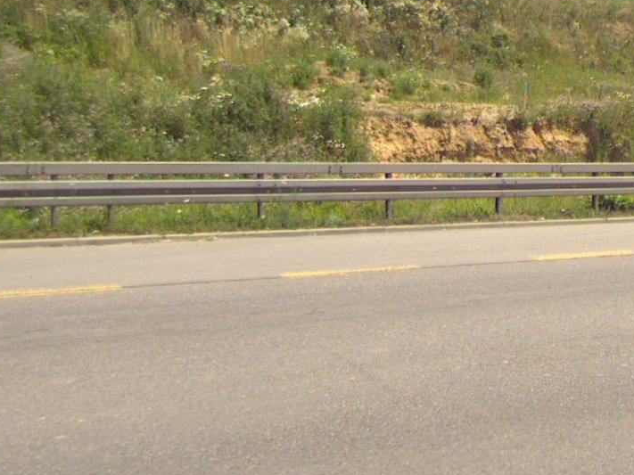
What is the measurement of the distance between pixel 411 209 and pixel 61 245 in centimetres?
818

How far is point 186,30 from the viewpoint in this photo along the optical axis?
29.6 m

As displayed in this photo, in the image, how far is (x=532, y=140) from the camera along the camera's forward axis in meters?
20.7

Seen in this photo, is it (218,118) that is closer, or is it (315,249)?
(315,249)

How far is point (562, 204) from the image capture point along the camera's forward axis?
47.3ft

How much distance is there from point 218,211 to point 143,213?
51.1 inches

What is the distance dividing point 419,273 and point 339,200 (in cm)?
686

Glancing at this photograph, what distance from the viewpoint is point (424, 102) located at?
2148 cm

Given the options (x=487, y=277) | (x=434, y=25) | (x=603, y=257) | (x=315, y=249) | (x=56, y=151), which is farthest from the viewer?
(x=434, y=25)

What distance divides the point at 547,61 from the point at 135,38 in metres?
19.1

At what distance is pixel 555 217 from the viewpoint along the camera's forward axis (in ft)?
44.9

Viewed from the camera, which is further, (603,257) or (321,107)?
(321,107)

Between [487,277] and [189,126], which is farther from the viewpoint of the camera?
[189,126]

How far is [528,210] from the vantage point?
45.4 feet

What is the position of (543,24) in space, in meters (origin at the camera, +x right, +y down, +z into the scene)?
(10.72, -9.71, 40.24)

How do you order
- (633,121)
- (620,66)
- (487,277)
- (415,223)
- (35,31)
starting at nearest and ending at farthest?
1. (487,277)
2. (415,223)
3. (633,121)
4. (35,31)
5. (620,66)

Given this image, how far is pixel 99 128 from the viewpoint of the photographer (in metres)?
15.9

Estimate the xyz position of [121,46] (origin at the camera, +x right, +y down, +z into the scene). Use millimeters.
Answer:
(-5502, -5316, 26431)

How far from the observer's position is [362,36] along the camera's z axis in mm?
33523

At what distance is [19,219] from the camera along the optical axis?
18.4ft

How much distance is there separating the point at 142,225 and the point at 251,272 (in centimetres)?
338

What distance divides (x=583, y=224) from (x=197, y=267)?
6337 millimetres

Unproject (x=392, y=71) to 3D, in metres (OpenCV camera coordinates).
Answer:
(2.30, -4.86, 26.81)
